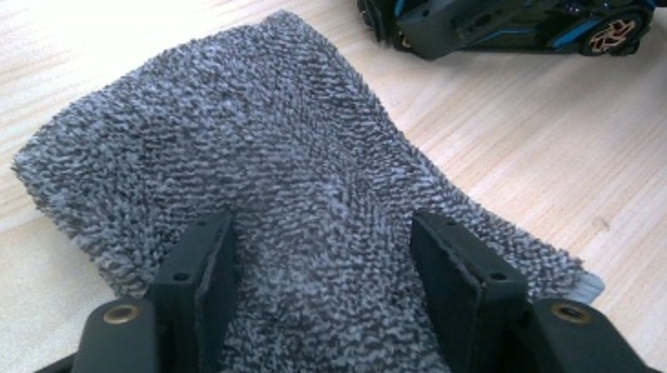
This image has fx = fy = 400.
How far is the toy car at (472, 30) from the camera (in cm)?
18.2
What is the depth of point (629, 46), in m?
0.18
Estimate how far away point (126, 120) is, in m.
0.10
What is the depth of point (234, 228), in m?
0.09
